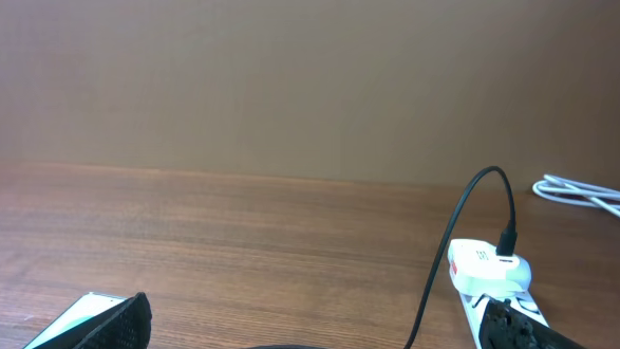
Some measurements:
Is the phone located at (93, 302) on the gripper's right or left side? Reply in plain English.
The lateral correction needed for the phone located at (93, 302) is to the left.
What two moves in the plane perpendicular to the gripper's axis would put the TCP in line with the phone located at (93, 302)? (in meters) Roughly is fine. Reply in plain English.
The sideways and vertical offset from the gripper's axis to the phone located at (93, 302) is 0.22 meters to the left and 0.17 meters down.
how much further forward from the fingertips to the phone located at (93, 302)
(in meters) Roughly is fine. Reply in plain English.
The forward offset of the phone located at (93, 302) from the gripper's fingertips along the gripper's pointing direction is 0.19 meters.
